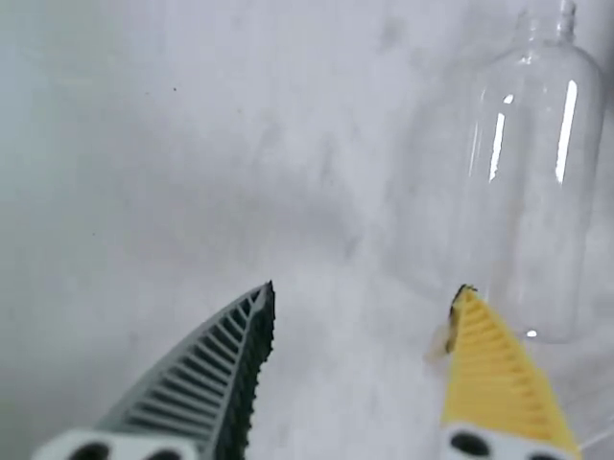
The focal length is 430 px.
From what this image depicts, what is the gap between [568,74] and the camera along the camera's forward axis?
17.2cm

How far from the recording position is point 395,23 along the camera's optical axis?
0.579ft

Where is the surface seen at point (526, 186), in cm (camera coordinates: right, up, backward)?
(8.6, 1.8, -17.1)

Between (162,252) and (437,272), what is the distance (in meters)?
0.111

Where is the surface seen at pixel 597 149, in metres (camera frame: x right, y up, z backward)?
(0.113, 0.032, -0.170)

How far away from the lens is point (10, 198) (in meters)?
0.180

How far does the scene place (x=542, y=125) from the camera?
6.76 inches

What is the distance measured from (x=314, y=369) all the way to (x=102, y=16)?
0.171m

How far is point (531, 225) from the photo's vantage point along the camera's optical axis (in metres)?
0.170

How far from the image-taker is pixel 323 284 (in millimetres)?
173

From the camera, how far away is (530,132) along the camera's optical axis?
0.172 metres

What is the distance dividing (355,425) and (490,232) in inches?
3.63

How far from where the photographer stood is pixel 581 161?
170 mm

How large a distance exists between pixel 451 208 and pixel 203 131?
105 mm

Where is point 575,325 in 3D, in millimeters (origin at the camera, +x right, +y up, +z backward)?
(103, -36, -167)

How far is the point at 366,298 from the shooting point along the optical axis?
0.564ft

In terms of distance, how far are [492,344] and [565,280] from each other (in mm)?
79

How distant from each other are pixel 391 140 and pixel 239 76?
0.068m
